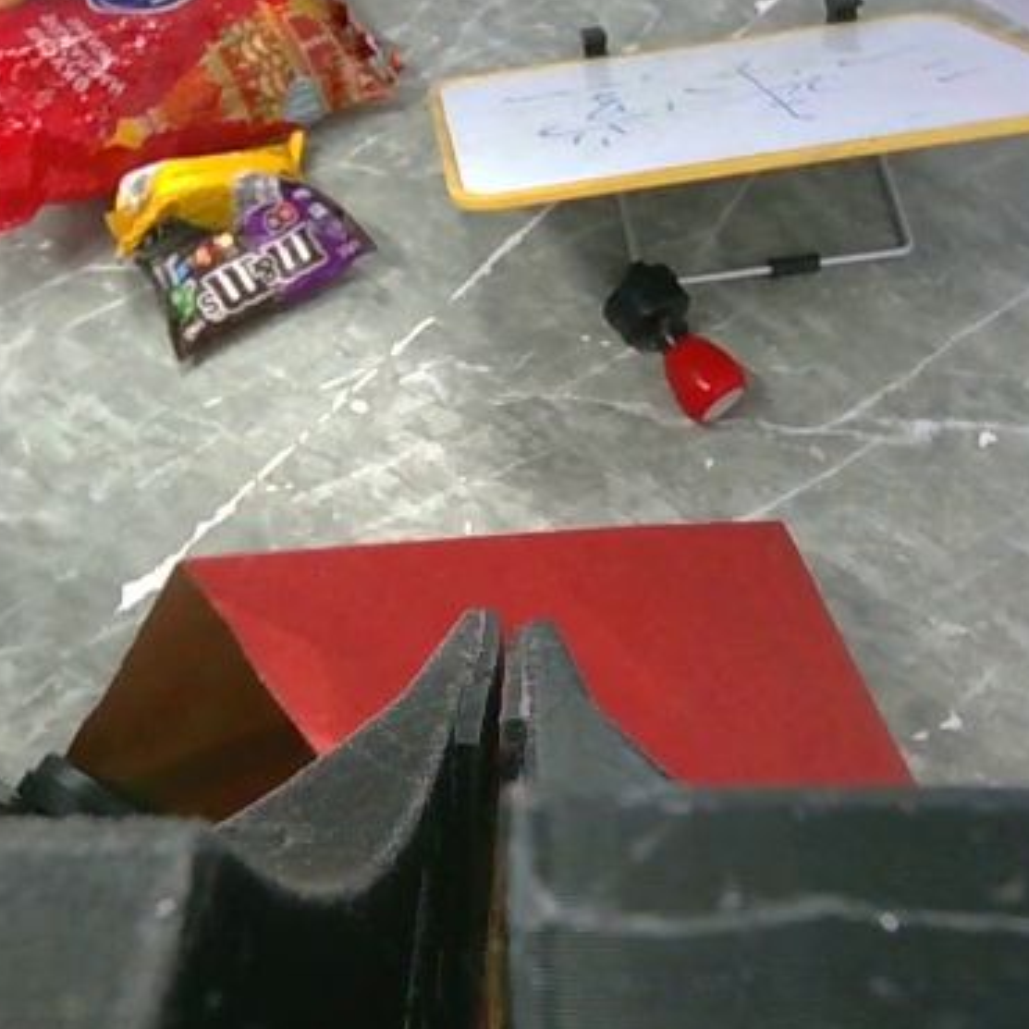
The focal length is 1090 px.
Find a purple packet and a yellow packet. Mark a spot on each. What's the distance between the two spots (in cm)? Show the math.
Purple packet: pixel (289, 245), depth ≈ 56.0 cm
Yellow packet: pixel (178, 189), depth ≈ 55.1 cm
Gap in the image plane ≈ 6.0 cm
Depth gap = 56.0 − 55.1 = 0.9 cm
Total distance = √(gap in the image plane² + depth gap²) = √(6.0² + 0.9²) = 6.1 cm
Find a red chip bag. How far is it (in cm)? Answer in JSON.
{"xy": [123, 18], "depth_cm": 56.5}
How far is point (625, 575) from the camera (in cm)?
36.9
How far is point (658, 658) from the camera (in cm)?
35.2
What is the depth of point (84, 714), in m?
0.49
